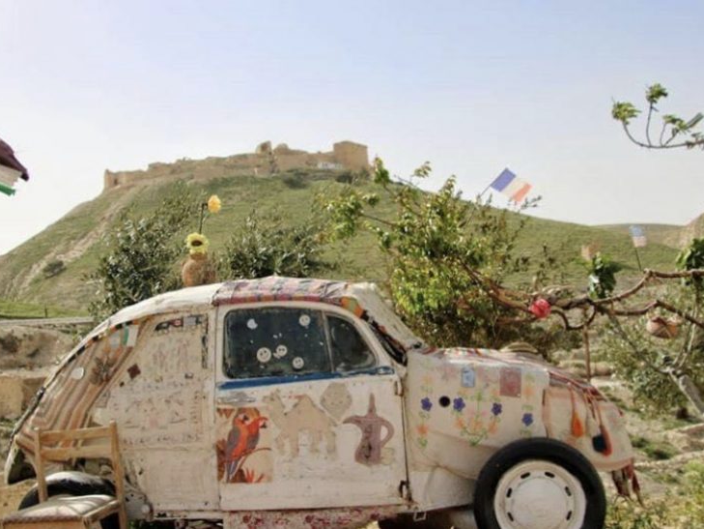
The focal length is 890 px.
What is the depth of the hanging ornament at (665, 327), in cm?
645.3
